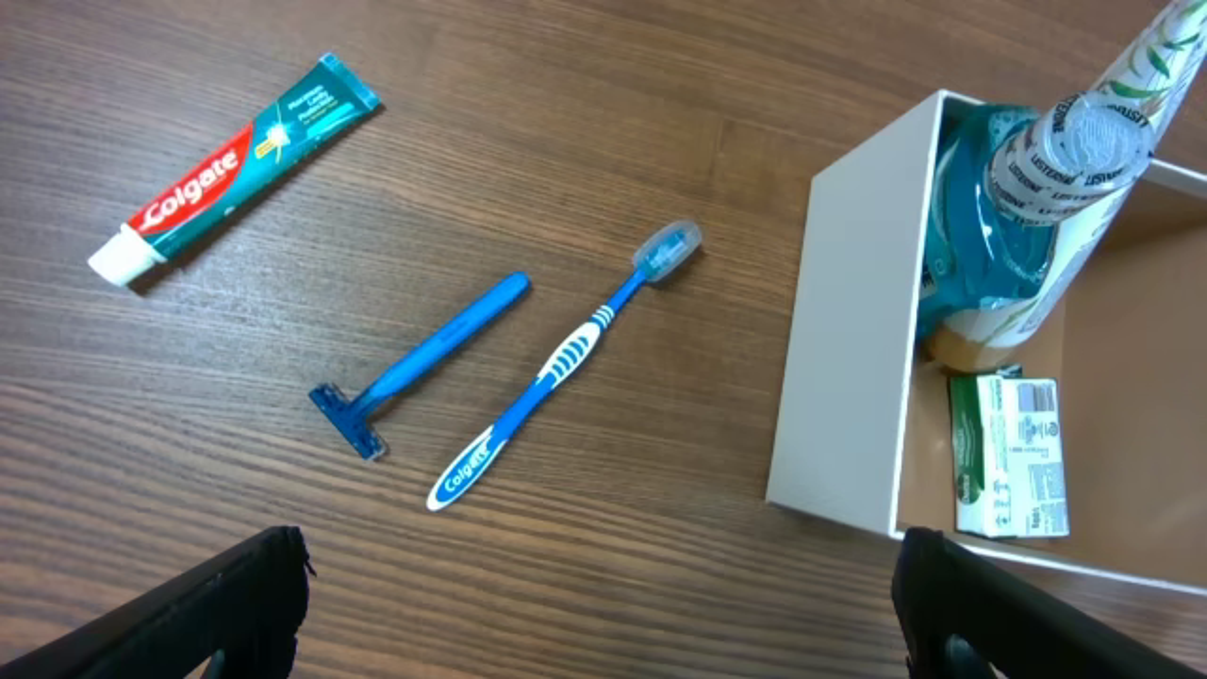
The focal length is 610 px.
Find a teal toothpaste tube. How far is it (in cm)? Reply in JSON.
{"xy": [329, 100], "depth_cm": 29.2}
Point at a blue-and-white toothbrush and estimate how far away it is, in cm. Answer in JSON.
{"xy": [672, 244], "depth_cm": 30.8}
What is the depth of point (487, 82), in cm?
31.9
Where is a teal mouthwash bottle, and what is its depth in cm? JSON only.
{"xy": [1028, 166], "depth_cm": 20.2}
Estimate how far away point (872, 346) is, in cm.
25.8
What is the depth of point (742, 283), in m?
0.34
